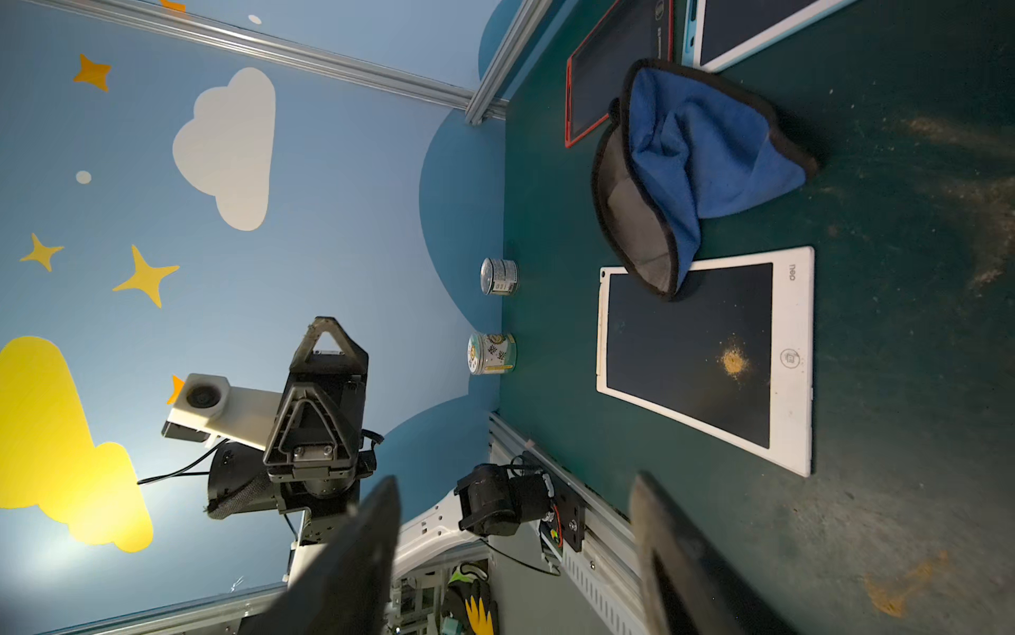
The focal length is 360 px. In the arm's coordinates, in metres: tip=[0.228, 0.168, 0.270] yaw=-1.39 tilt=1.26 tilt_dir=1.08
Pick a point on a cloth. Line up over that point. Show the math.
Cloth: at (709, 159)
Spot straight below the gripper: (959, 433)
Error right in the image ≈ -0.116 m
Error up in the image ≈ 0.205 m
Image right, in the arm's axes = (cos(yaw), sin(yaw)) = (cos(-1.39), sin(-1.39)) = (0.180, -0.984)
Image up, in the arm's axes = (-sin(yaw), cos(yaw)) = (0.984, 0.180)
Move = error right · image right + error up · image up = -0.116 · (0.180, -0.984) + 0.205 · (0.984, 0.180) = (0.181, 0.151) m
New position = tip + move = (0.228, 0.168) + (0.181, 0.151) = (0.409, 0.319) m
Distance to move = √(0.181² + 0.151²) = 0.236 m
Lined up already (within 0.02 m)? 0.236 ≥ 0.02, so no
